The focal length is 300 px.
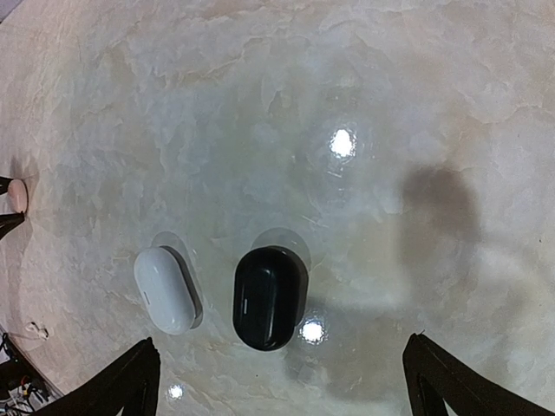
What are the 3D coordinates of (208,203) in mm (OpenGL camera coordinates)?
(-47, 2, -193)

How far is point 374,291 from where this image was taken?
0.162 m

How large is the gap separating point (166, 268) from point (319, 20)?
19.0 cm

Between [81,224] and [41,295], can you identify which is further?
[41,295]

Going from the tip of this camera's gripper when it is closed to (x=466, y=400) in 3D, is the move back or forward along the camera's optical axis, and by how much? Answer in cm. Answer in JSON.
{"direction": "back", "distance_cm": 3.9}

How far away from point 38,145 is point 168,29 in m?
0.235

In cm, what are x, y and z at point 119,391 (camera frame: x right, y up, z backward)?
(-4.5, -5.3, -6.4)

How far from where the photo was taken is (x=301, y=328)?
180 mm

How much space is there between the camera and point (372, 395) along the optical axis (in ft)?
0.550

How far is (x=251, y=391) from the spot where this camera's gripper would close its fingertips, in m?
0.143

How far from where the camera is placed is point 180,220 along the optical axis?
0.203m

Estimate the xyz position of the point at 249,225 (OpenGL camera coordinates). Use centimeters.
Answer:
(-1.8, -1.2, -18.5)

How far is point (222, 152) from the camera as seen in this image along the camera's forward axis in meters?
0.186

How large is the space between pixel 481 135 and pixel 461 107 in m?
0.019

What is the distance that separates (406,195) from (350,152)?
39 mm

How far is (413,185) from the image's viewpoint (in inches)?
5.87

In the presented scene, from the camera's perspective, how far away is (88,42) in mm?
229

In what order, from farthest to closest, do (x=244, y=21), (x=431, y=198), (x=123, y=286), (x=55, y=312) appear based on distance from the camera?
(x=55, y=312), (x=123, y=286), (x=244, y=21), (x=431, y=198)

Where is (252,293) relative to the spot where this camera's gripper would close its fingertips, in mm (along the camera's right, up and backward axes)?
(-16, 4, -69)

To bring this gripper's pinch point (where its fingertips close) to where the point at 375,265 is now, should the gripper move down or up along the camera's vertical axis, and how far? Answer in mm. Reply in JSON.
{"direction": "up", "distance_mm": 19}

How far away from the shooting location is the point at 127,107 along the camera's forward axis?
21.3cm

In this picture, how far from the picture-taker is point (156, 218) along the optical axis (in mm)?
211

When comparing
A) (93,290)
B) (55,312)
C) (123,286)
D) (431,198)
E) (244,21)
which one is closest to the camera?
(431,198)

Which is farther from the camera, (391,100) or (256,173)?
(256,173)

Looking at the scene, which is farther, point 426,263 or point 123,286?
point 123,286

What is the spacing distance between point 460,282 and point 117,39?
326 millimetres
